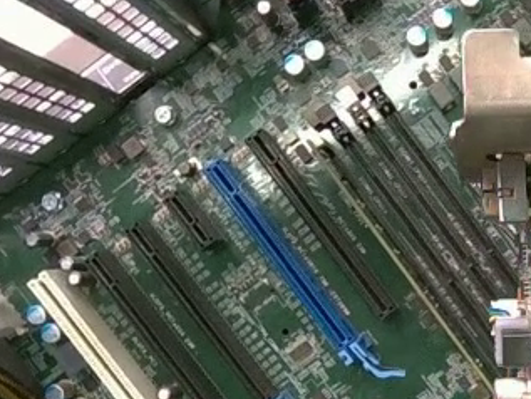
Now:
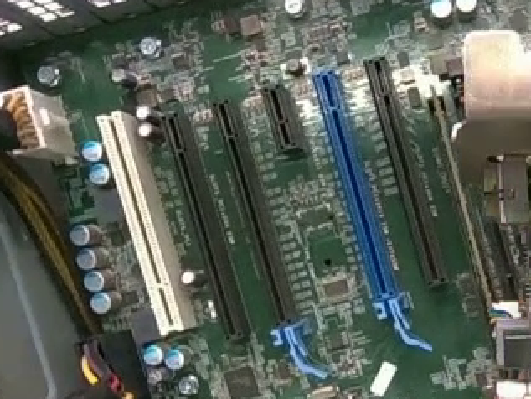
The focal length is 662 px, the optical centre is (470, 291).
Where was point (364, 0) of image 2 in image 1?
[224, 85]
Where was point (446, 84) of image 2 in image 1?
[326, 132]
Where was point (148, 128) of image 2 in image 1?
[76, 275]
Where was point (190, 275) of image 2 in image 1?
[165, 392]
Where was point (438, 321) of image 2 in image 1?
[404, 345]
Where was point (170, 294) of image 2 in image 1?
out of view
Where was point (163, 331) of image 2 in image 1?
out of view
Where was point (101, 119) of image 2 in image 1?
[31, 284]
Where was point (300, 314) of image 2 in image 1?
[278, 387]
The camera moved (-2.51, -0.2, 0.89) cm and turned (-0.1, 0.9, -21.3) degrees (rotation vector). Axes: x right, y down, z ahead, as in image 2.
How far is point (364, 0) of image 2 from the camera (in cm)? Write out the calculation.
In image 1: (224, 85)
Lens distortion: small
Without the rotation = (224, 85) rotated by (0.1, -0.9, 21.3) degrees = (305, 5)
Parallax in x = 305 - 364 = -59 px
Pixels from centre = 305 - 470 = -165 px
Depth = (focal length * move right - pixels from centre * move ahead) / parallax = (662 * (-2.51) - (-165) * 0.89) / (-59) = (-1661.62 - (-146.85)) / (-59) = -1514.77 / (-59) = 25.7 cm
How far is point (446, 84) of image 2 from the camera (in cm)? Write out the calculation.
In image 1: (326, 132)
Lens distortion: small
Without the rotation = (326, 132) rotated by (0.1, -0.9, 21.3) degrees = (383, 87)
Parallax in x = 383 - 446 = -63 px
Pixels from centre = 383 - 470 = -87 px
Depth = (focal length * move right - pixels from centre * move ahead) / parallax = (662 * (-2.51) - (-87) * 0.89) / (-63) = (-1661.62 - (-77.43)) / (-63) = -1584.19 / (-63) = 25.1 cm
